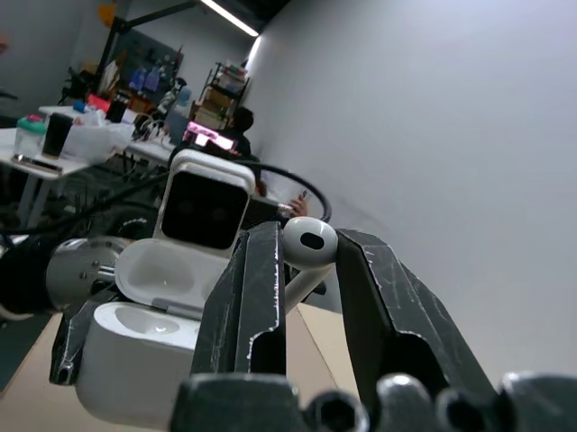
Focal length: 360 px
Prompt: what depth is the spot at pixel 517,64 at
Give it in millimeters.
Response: Approximately 918 mm.

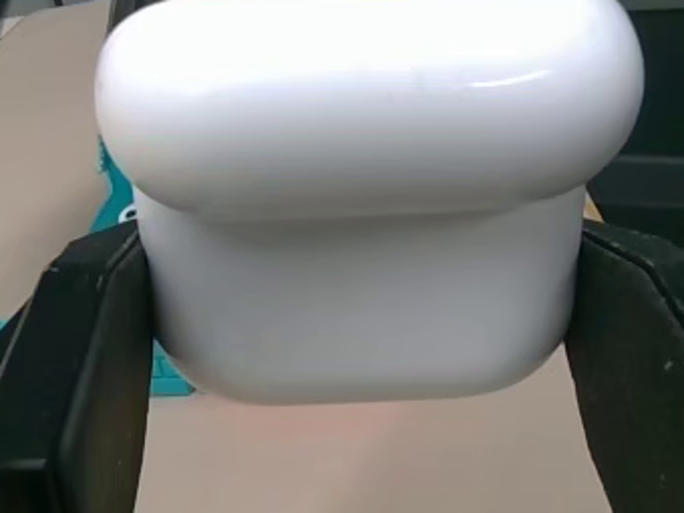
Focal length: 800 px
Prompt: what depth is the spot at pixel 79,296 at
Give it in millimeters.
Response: Approximately 75 mm.

